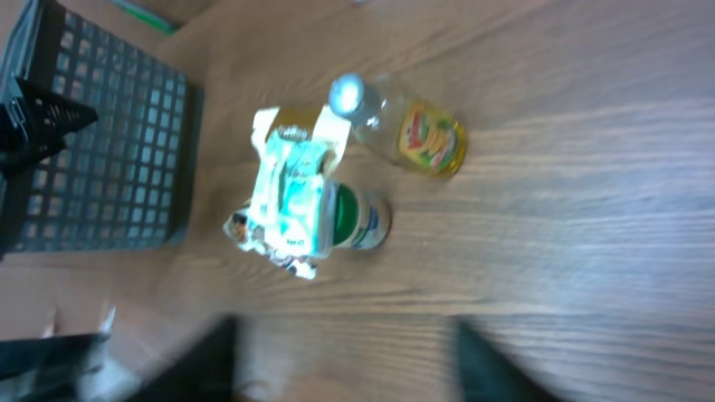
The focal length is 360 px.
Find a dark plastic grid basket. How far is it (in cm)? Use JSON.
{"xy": [103, 199], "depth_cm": 57.5}
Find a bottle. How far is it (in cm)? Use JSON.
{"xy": [406, 128], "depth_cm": 28.6}
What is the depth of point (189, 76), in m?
0.80
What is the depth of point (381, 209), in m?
0.39
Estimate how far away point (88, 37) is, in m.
0.57
